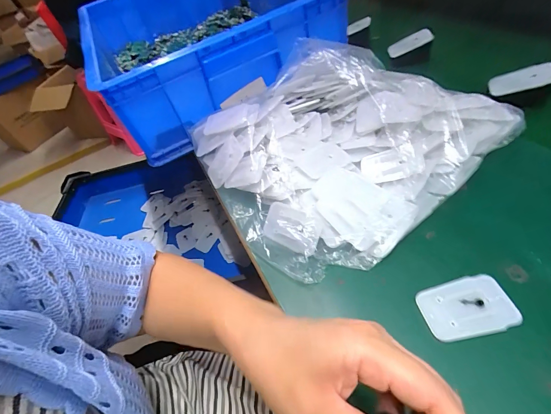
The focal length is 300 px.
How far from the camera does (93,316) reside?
224 millimetres

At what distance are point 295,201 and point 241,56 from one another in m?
0.241

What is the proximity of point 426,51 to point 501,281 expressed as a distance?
439 millimetres

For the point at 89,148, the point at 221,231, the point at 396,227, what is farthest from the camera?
the point at 89,148

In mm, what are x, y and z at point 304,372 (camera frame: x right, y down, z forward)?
(14, 80, 144)

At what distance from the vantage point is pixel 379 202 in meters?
0.316

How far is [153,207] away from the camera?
82.3cm

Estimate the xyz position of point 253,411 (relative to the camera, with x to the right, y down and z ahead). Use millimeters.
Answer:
(-22, 206, 299)

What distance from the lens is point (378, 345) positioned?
142mm

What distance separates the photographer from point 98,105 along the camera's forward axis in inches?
73.95

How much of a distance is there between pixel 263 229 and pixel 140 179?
0.705m

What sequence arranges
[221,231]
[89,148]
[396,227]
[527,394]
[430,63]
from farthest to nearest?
[89,148], [221,231], [430,63], [396,227], [527,394]

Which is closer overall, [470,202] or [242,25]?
[470,202]

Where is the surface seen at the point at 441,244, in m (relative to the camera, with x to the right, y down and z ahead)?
(0.161, 0.036, 0.287)

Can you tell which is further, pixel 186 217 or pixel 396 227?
pixel 186 217

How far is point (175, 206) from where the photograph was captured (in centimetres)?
81.3

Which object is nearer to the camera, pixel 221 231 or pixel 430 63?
pixel 430 63

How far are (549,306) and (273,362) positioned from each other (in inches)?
9.21

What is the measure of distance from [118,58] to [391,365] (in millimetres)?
951

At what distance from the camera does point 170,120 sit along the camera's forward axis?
0.439 m

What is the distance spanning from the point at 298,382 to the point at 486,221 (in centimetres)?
25.7

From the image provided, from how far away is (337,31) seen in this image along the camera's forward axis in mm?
523

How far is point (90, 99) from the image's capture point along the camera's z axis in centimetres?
187.6
